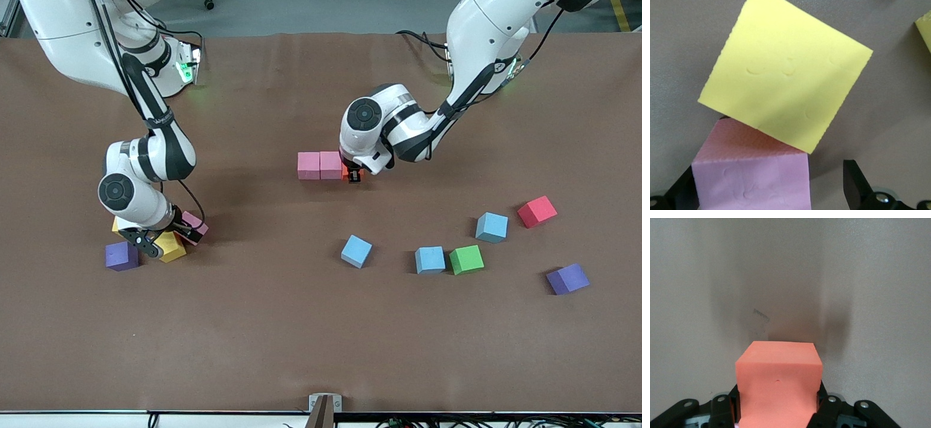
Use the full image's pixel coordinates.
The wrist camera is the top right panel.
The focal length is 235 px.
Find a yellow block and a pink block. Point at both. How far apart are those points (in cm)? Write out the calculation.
Yellow block: at (785, 91), depth: about 10.8 cm
Pink block: at (754, 190), depth: about 11.7 cm
Difference across the image: about 5.3 cm
Depth difference = 11.7 - 10.8 = 0.9 cm
Distance = sqrt(difference across the image^2 + depth difference^2) = sqrt(5.3^2 + 0.9^2) = 5.4 cm
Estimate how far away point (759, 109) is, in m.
0.109
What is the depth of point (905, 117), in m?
0.181
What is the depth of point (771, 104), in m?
0.109
